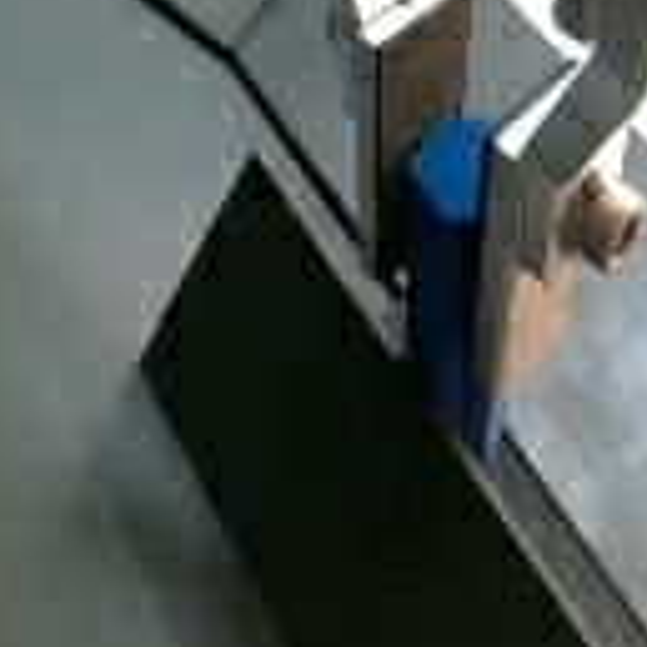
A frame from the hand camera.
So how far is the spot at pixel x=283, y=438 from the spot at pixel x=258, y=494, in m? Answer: around 0.011m
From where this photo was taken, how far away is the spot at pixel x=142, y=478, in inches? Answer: around 6.5in
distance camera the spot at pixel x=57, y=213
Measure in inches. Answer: around 8.6in
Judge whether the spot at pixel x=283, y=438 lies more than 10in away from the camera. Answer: no
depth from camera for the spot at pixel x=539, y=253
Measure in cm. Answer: around 11.4cm
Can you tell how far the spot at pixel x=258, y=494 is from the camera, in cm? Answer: around 16.9cm
